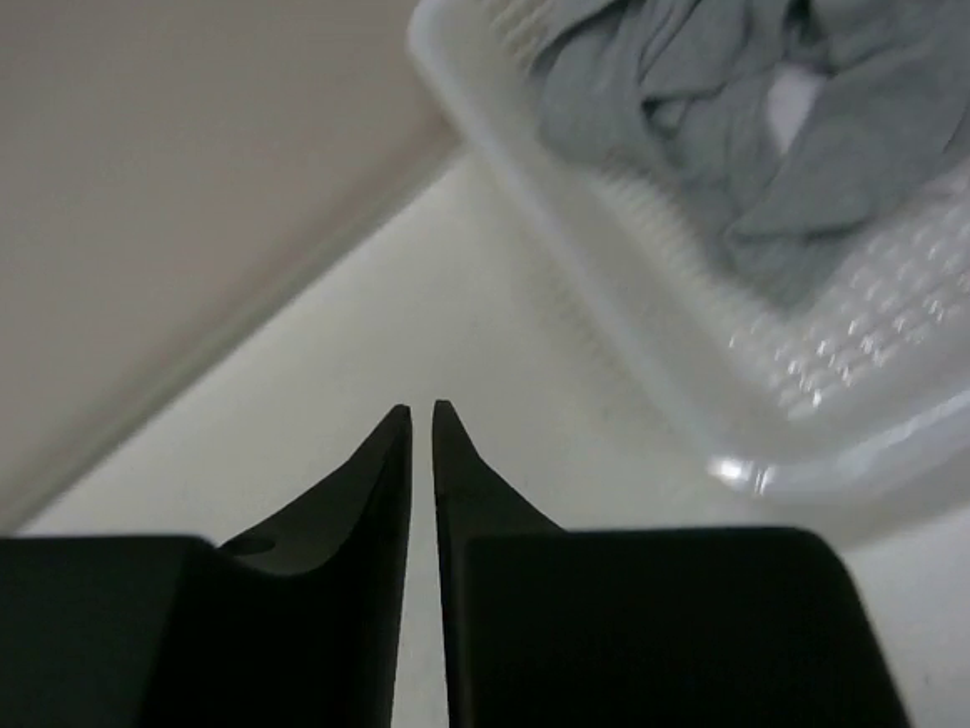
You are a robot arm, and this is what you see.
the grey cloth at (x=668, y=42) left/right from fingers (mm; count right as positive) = 132
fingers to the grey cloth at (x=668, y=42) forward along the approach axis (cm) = 27.6
